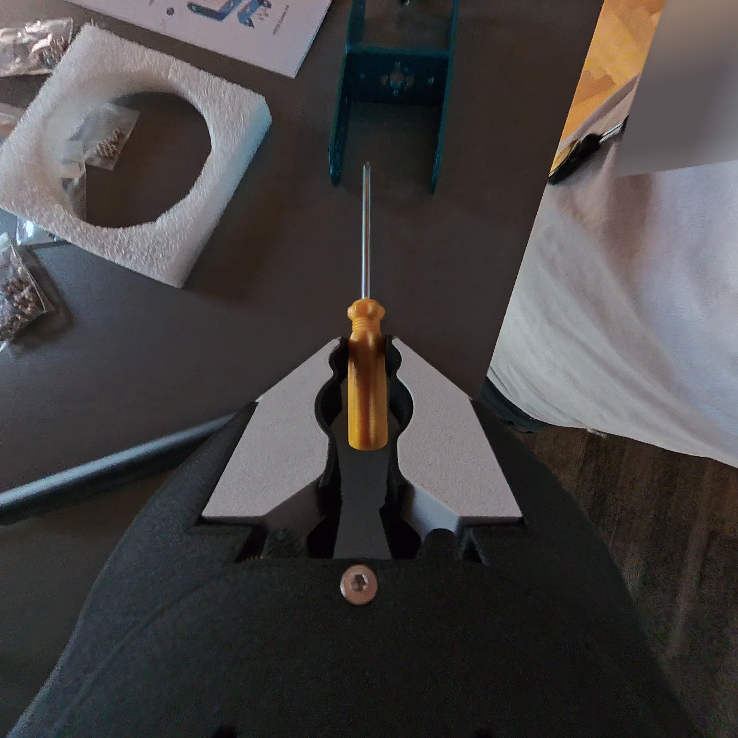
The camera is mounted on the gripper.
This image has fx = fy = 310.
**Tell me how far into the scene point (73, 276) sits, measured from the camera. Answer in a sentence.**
Its depth is about 17.7 cm.

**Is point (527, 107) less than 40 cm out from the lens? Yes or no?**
Yes.

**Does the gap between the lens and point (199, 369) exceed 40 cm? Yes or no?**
No.

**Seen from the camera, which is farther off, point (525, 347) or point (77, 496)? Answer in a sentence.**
Point (525, 347) is more distant.

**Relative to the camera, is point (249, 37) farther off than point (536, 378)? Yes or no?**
No.

